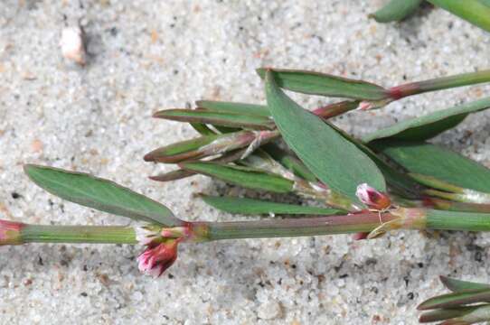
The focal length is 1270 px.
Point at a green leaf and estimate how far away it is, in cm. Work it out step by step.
Pixel: (99, 195)
Edge pixels: (23, 168), (181, 220)
Size in the image = sqrt((181 - 23)^2 + (220 - 168)^2) = 166 px
Actual size ≈ 1.3 cm
Distance from the camera = focal length * actual size / size in the image = 1270 * 1.3 / 166 = 9.9 cm
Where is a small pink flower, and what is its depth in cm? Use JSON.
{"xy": [158, 257], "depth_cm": 9.5}
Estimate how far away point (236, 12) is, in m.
0.127
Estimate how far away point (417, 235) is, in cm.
11.8
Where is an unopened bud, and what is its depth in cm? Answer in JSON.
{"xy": [372, 197], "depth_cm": 9.6}
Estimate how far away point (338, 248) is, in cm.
11.8
